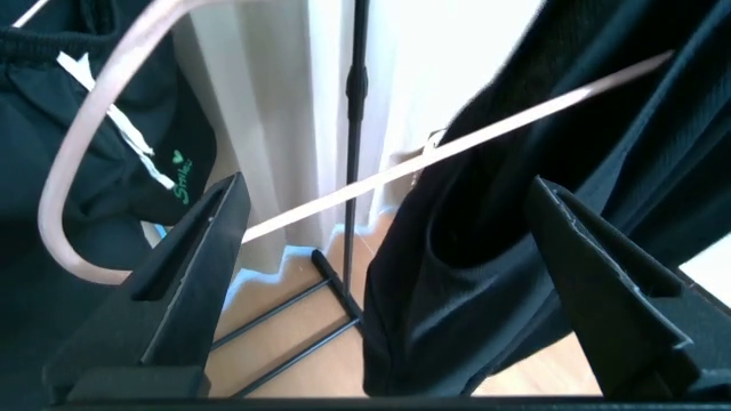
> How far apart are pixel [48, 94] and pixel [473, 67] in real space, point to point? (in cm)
approx. 103.9 centimeters
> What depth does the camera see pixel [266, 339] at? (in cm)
approx. 115.9 centimeters
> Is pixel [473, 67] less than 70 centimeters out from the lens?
no
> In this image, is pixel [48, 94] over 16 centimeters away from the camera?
yes
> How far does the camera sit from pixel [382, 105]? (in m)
approx. 0.976 meters
